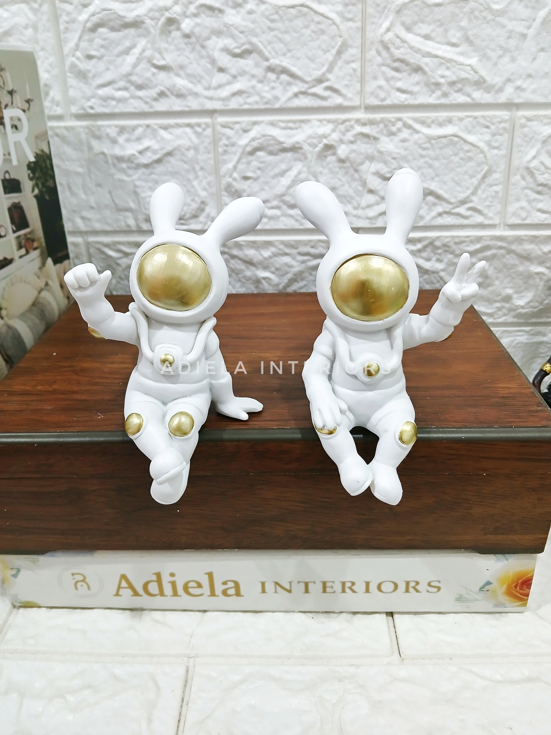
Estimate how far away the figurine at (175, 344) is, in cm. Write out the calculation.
Endpoints: (163, 183), (163, 504)
Actual size ~ 13.5 cm
Apparent size = 504 - 183 = 321 px
Focal length ~ 550 px
Depth = focal length * actual size / apparent size = 550 * 13.5 / 321 = 23.1 cm
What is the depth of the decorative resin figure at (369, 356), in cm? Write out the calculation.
Endpoints: (386, 191), (401, 498)
Actual size ~ 12.9 cm
Apparent size = sqrt((401 - 386)**2 + (498 - 191)**2) = 307 px
Depth = focal length * actual size / apparent size = 550 * 12.9 / 307 = 23.1 cm
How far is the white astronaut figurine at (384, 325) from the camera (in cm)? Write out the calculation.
Endpoints: (388, 182), (401, 497)
Actual size ~ 13.2 cm
Apparent size = sqrt((401 - 388)**2 + (497 - 182)**2) = 315 px
Depth = focal length * actual size / apparent size = 550 * 13.2 / 315 = 23.0 cm
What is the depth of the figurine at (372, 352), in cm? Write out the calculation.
Endpoints: (389, 180), (400, 499)
Actual size ~ 13.4 cm
Apparent size = sqrt((400 - 389)**2 + (499 - 180)**2) = 319 px
Depth = focal length * actual size / apparent size = 550 * 13.4 / 319 = 23.1 cm
